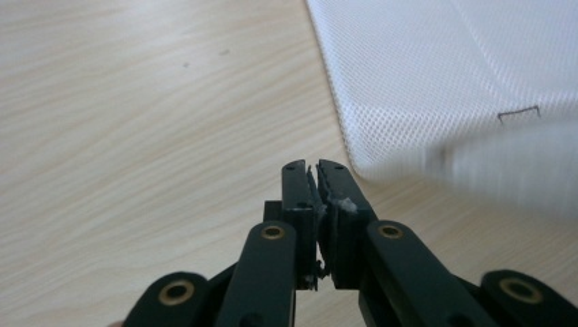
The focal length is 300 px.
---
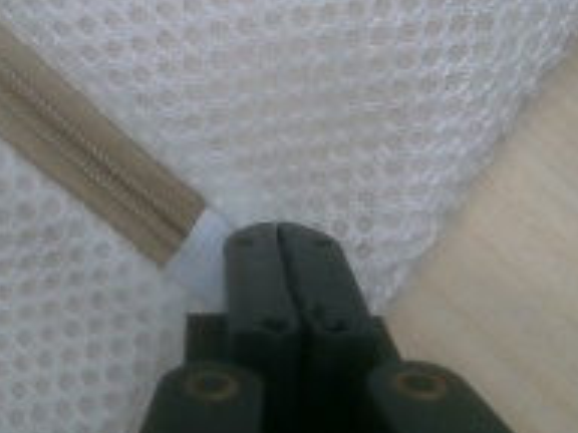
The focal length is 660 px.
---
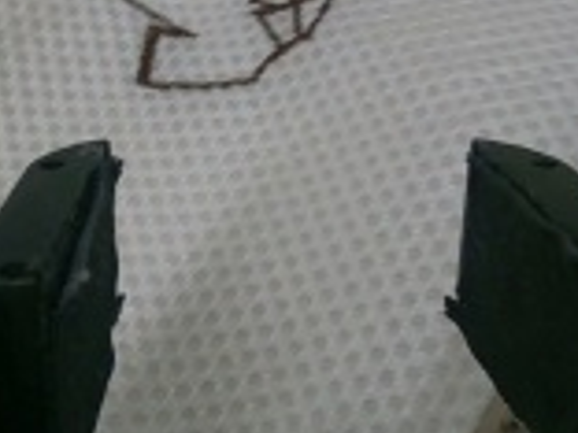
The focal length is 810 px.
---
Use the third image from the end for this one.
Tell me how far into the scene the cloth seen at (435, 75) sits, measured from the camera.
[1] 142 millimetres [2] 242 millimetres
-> [2] 242 millimetres
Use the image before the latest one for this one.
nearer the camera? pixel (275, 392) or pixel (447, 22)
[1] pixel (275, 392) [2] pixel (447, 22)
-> [1] pixel (275, 392)
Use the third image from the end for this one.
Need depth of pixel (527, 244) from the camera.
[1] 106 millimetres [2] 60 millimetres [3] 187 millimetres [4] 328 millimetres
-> [3] 187 millimetres
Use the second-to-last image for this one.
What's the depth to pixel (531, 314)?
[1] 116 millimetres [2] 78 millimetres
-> [1] 116 millimetres
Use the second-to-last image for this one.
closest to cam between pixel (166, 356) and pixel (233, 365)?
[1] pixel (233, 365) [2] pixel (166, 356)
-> [1] pixel (233, 365)
